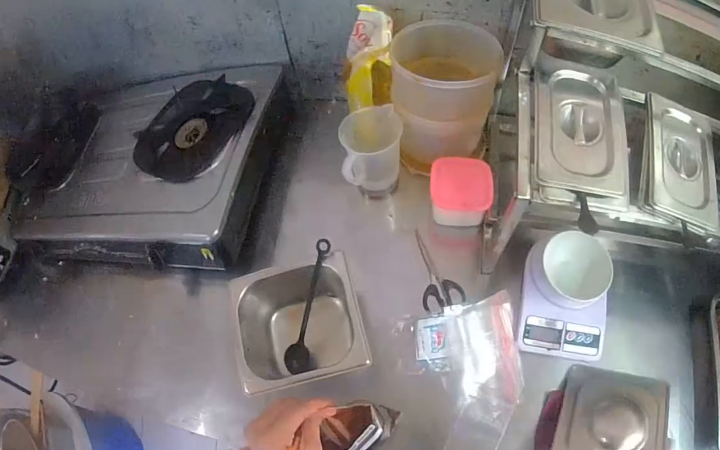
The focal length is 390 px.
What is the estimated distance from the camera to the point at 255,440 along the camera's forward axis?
0.307 meters

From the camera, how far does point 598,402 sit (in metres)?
0.427

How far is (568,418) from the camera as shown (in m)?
0.426

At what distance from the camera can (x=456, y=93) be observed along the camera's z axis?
1.969ft

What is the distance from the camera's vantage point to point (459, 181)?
1.926 ft

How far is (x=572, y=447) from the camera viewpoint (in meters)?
0.394

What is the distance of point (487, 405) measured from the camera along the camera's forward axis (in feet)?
1.609

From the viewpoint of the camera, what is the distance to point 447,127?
616mm

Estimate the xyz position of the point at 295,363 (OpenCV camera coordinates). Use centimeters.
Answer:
(-10.0, 19.3, 53.7)

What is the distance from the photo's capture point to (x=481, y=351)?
1.706 ft
